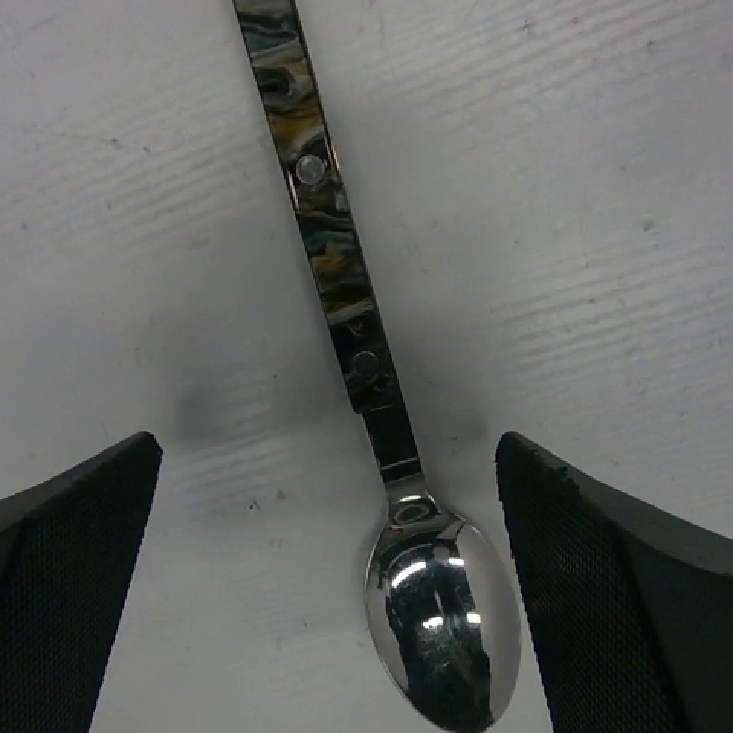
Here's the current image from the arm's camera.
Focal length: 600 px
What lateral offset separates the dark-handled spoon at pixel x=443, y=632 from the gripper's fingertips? Just about 3.3 centimeters to the right.
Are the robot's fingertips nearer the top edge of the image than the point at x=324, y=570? Yes.
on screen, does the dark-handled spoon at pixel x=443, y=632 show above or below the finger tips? In the image, the dark-handled spoon at pixel x=443, y=632 is below the finger tips.
